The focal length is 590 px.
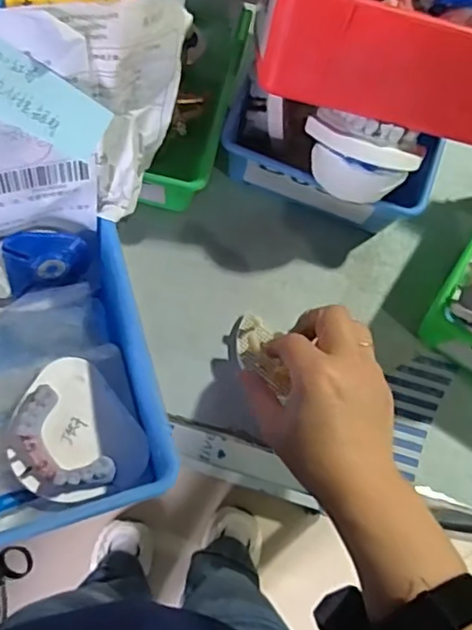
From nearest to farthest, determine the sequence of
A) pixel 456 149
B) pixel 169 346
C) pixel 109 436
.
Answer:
pixel 109 436, pixel 169 346, pixel 456 149

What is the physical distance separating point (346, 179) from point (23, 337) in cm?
23.7

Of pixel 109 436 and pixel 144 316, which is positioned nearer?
pixel 109 436

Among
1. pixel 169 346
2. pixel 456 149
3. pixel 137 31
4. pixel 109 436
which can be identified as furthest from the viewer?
pixel 456 149

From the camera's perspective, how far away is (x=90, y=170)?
31.7 centimetres

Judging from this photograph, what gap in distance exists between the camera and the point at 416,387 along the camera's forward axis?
46.1cm

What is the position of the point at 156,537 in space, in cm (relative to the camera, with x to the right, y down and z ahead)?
(-16.8, 45.9, 122.7)

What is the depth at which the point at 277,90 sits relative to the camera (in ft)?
1.183

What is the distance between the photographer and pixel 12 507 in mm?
324

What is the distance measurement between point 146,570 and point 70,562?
156 millimetres

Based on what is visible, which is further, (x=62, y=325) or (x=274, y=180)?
(x=274, y=180)

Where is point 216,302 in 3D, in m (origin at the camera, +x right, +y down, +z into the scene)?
(-0.016, -0.010, 0.456)

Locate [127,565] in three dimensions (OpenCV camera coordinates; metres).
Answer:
(-0.216, 0.491, 1.165)

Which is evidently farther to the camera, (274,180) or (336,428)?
(274,180)

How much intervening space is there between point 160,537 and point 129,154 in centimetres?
105.6

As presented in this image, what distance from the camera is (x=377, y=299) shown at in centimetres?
47.5

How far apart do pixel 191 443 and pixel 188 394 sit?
390 mm

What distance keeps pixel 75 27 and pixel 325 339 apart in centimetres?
22.8

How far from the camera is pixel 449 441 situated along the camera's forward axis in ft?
1.478

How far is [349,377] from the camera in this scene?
357 mm

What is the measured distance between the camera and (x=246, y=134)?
0.453 metres

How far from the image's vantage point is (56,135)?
0.902ft

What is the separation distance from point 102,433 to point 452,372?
27.2cm
